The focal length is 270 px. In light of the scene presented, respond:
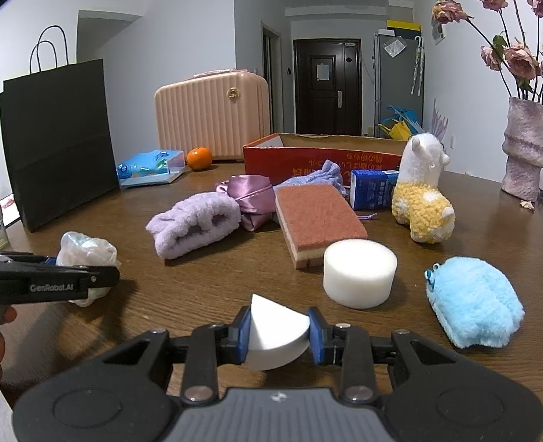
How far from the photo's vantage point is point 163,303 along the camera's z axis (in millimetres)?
211

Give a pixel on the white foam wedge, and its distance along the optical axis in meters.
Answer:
[276, 333], 0.119 meters

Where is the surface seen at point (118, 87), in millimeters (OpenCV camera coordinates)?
(-2131, -1929, 3066)

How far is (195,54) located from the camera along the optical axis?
2.60 m

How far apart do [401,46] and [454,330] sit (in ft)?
10.54

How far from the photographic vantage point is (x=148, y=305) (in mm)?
209

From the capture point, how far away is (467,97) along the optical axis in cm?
121.1

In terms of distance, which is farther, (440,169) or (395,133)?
(395,133)

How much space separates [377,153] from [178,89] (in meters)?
0.53

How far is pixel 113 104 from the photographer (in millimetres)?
3205

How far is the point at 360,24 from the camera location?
3609 mm

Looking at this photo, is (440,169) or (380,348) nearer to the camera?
(380,348)

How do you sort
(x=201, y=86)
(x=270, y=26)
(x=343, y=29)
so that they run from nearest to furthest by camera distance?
(x=201, y=86)
(x=270, y=26)
(x=343, y=29)

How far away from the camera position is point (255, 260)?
26.5cm

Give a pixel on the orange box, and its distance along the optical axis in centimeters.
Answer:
[316,156], 43.7 centimeters

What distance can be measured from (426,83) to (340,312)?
300.0 centimetres

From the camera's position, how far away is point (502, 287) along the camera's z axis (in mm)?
147

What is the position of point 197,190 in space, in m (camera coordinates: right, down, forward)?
(-0.136, -0.058, 0.493)

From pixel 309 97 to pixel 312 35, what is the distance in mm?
1224
